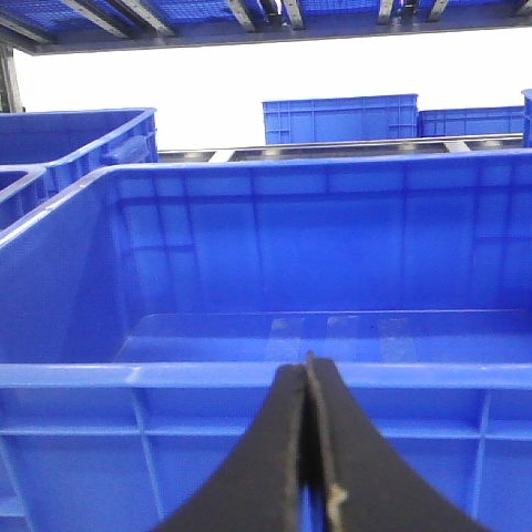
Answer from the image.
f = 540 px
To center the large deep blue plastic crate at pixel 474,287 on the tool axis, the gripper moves 16.8 centimetres to the right and 14.6 centimetres down.
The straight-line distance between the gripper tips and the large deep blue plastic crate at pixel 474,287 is 44.8 centimetres.
